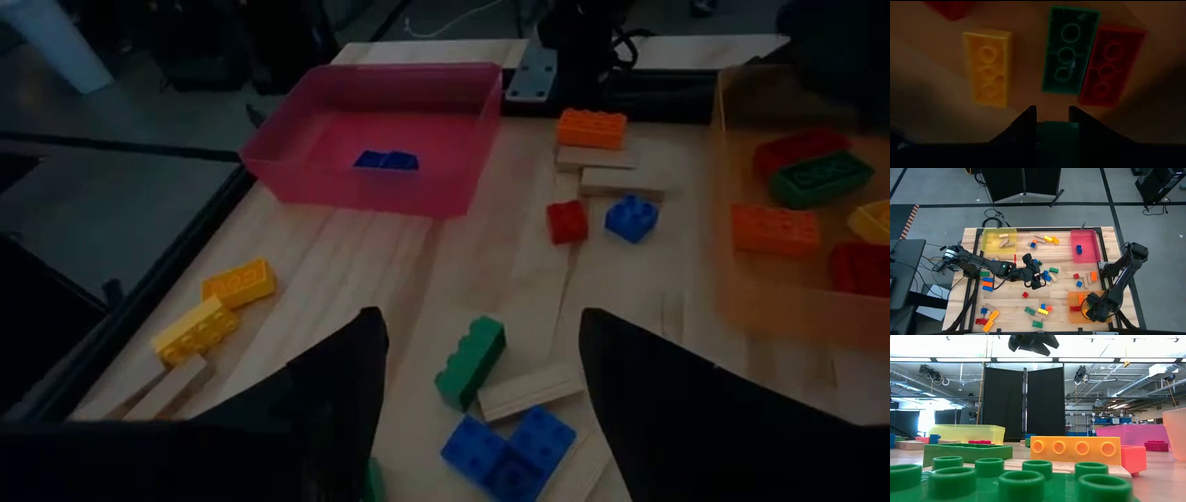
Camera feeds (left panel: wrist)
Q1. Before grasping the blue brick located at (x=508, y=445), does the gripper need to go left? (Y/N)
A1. N

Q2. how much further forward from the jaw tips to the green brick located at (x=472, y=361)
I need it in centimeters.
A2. about 17.7 centimeters

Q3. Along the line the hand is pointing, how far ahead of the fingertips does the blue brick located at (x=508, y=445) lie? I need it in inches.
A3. about 5.2 inches

